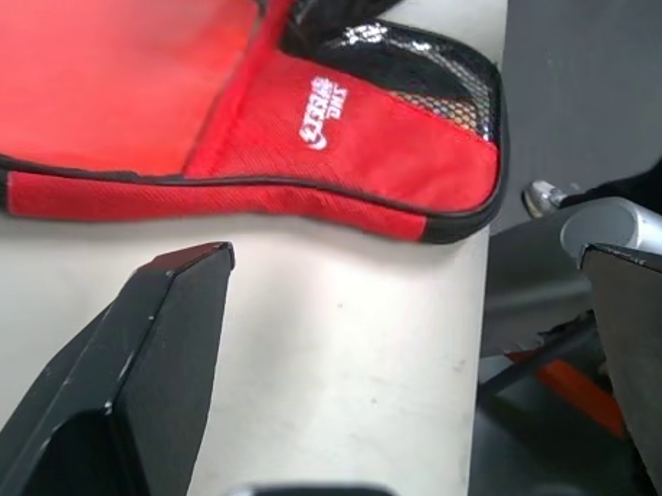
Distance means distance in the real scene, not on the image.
<question>The spot at pixel 644,232 from the spot at pixel 28,417, distance? Round it.</question>
<answer>40cm.</answer>
<question>Along the viewing direction, how far away is the spot at pixel 644,232? Round it.</question>
<answer>38cm.</answer>
<question>Which of these two is further from the camera: the spot at pixel 160,134, the spot at pixel 105,456?</question>
<answer>The spot at pixel 160,134.</answer>
<question>How far away from the viewer does the spot at pixel 46,377 sit? Round it.</question>
<answer>7cm.</answer>
<question>Figure out the depth difference between the spot at pixel 219,107 and the closer spot at pixel 140,413
Round it.</question>
<answer>15cm.</answer>
